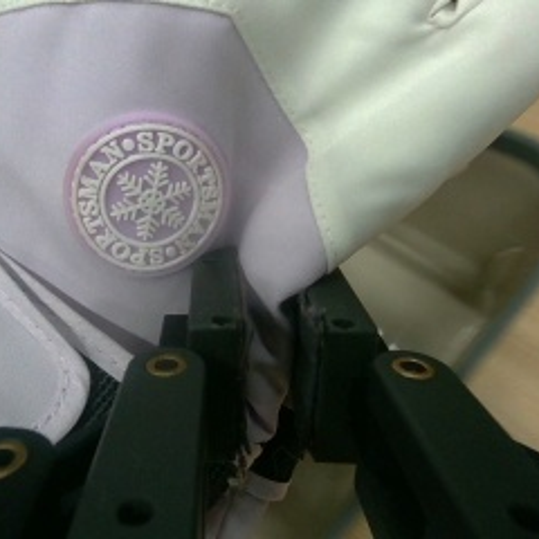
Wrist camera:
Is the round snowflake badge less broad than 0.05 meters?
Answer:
yes
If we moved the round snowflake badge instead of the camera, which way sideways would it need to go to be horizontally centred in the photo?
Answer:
right
